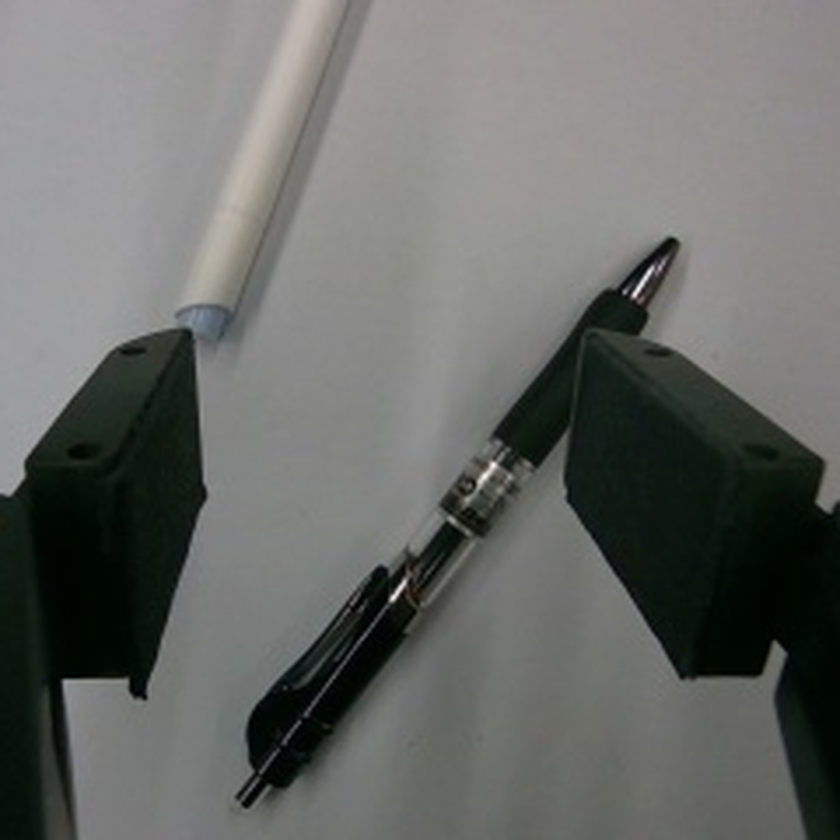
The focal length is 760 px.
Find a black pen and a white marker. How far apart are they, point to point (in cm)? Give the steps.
Black pen: pixel (428, 558), depth ≈ 16.7 cm
White marker: pixel (267, 166), depth ≈ 17.5 cm
Gap in the image plane ≈ 9.6 cm
Depth gap = 17.5 - 16.7 = 0.8 cm
Straight-line distance = sqrt(gap in the image plane^2 + depth gap^2) = sqrt(9.6^2 + 0.8^2) = 9.6 cm
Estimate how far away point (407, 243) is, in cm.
17.6
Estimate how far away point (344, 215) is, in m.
0.18
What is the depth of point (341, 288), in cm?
17.9
